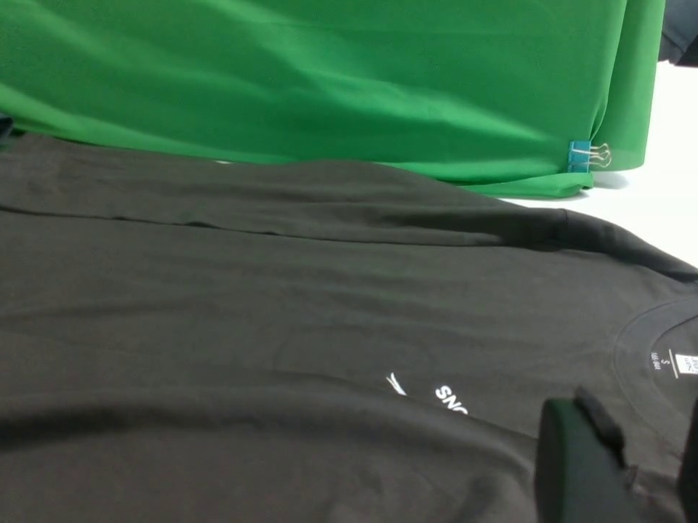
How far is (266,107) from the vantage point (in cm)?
69.5

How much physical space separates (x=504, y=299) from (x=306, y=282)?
0.149 meters

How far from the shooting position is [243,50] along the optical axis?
675 millimetres

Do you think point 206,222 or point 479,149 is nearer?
point 206,222

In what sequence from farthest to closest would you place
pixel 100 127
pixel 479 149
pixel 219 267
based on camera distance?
pixel 100 127, pixel 479 149, pixel 219 267

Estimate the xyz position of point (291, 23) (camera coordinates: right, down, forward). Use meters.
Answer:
(-0.055, -0.233, 0.658)

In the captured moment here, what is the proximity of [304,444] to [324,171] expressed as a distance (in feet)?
1.246

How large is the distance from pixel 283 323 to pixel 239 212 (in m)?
0.185

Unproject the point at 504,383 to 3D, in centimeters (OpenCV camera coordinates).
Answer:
(9.5, 7.5, 39.9)

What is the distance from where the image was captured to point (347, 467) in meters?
0.339

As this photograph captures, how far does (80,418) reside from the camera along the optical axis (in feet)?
1.177

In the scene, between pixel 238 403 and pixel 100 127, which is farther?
pixel 100 127

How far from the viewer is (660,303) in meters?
0.482

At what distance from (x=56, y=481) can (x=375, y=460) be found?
0.156m

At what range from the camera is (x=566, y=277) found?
1.683 ft

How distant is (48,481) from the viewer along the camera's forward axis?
1.084ft

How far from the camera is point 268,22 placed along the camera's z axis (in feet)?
2.172

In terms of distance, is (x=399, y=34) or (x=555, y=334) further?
(x=399, y=34)

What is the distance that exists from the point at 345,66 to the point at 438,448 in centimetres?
43.4

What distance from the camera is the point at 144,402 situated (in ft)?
1.223

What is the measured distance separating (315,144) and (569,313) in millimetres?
344

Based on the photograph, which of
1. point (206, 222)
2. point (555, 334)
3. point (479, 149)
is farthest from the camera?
point (479, 149)

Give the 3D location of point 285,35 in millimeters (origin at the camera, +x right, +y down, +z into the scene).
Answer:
(-62, -223, 663)
